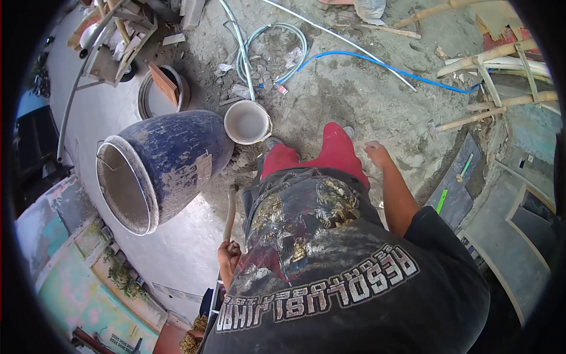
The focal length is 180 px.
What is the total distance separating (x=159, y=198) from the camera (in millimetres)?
524

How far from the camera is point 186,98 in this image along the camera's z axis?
1.139 metres

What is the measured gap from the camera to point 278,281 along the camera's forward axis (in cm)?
19.2

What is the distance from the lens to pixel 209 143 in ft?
2.772

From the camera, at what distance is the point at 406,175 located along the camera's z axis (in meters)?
1.213

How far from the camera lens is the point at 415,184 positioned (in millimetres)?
1257

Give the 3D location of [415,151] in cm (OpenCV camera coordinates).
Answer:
(89.7, -16.9, 106.4)

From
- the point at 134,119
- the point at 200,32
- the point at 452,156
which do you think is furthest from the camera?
the point at 134,119

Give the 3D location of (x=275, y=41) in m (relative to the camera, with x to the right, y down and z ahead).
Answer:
(-0.098, -0.882, 0.957)

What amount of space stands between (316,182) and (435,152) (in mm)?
1509

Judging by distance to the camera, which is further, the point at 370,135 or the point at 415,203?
the point at 370,135

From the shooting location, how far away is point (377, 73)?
1021mm

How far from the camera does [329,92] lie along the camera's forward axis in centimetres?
109.0

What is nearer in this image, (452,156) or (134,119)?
(452,156)

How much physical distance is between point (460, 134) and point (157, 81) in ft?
8.404

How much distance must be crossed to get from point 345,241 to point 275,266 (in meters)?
0.098

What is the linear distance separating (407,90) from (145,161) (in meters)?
1.554

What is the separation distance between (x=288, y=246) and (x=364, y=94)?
1.103 metres

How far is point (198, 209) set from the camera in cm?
168.2

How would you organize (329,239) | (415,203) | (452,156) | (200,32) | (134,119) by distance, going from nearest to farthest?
(329,239) → (415,203) → (200,32) → (452,156) → (134,119)

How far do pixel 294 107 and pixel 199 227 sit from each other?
61.69 inches

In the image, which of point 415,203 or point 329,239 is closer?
point 329,239

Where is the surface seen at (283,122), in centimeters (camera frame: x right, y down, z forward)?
(-4.5, -36.9, 124.5)
